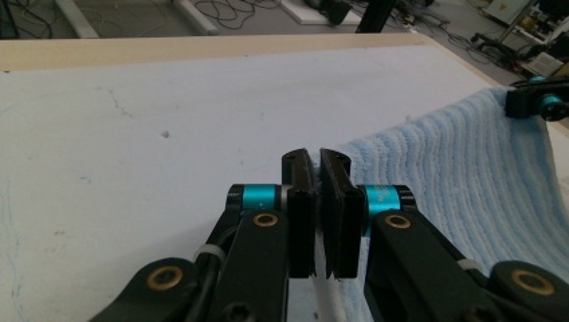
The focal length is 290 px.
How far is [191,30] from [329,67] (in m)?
1.51

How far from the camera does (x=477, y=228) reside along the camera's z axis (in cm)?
21.0

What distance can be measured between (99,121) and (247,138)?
10.5 cm

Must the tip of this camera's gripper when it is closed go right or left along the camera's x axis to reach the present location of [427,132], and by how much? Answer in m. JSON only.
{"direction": "right", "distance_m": 0.087}

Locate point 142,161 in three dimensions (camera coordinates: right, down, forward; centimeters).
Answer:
(-9.4, 0.0, 19.2)

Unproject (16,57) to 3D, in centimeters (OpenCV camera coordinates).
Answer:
(-21.2, -8.2, 22.9)

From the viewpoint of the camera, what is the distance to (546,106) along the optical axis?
8.41 inches

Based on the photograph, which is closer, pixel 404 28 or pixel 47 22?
pixel 47 22

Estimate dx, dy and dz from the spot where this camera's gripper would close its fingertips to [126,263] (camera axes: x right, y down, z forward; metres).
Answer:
(-0.090, 0.045, 0.035)

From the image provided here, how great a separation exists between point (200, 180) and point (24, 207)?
9.2 centimetres

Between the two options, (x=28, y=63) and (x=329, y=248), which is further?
(x=28, y=63)

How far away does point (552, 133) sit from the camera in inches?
16.43

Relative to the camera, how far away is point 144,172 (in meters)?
0.19

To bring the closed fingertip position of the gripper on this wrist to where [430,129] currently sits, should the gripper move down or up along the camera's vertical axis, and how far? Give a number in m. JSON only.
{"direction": "up", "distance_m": 0.029}

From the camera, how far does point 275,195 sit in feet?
0.27

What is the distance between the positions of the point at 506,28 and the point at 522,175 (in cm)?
375.7

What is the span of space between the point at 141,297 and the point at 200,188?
5.64 inches

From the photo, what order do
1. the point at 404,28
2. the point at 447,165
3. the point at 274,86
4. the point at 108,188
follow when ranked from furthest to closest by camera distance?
1. the point at 404,28
2. the point at 274,86
3. the point at 447,165
4. the point at 108,188

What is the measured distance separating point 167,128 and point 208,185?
61 mm

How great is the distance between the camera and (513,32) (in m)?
3.03

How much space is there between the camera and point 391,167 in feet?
0.60

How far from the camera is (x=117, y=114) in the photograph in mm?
213

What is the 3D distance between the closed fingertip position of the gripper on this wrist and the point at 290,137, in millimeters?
138

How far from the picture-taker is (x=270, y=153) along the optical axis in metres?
0.23

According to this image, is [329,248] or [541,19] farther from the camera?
[541,19]

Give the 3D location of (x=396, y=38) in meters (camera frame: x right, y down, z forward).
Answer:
(0.201, -0.221, 0.522)

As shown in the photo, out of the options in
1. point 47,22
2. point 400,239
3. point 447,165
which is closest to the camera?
point 400,239
